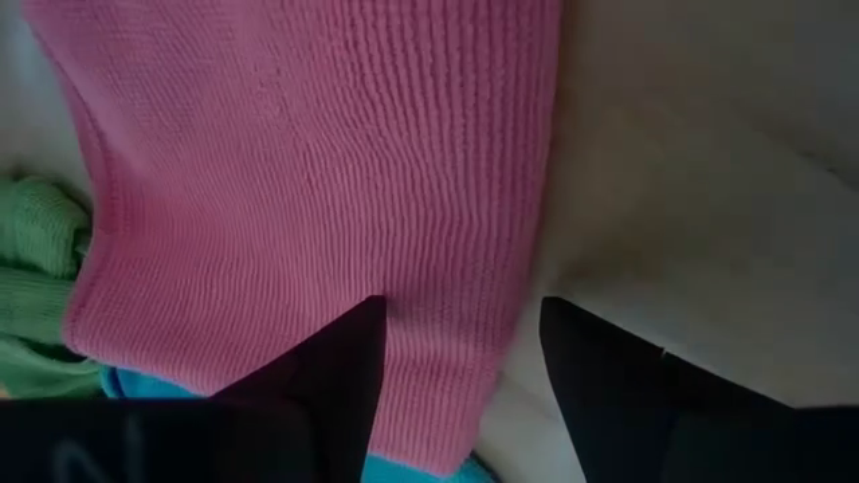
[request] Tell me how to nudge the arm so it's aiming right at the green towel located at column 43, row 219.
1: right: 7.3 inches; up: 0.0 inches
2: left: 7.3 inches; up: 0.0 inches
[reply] 2
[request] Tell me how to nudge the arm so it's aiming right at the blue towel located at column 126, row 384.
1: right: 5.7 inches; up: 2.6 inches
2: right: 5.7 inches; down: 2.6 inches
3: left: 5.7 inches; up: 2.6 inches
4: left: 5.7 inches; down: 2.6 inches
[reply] 4
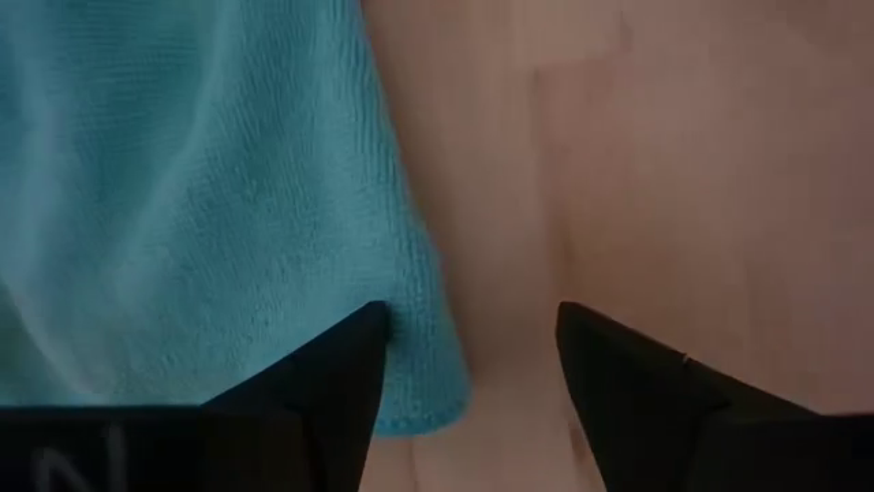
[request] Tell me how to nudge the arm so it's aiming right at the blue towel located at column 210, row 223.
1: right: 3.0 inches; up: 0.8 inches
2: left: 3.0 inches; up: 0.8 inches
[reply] 2
